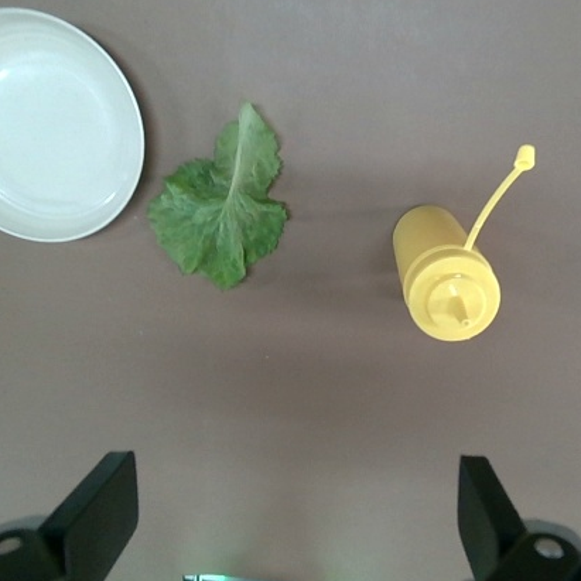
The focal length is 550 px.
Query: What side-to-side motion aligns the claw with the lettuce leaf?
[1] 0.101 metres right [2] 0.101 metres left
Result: [2]
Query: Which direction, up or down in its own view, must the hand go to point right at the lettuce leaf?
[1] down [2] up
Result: [2]
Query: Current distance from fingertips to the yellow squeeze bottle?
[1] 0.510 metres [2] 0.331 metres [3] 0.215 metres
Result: [3]
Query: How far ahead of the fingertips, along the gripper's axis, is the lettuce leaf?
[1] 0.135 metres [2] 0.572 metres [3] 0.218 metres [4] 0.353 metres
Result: [4]
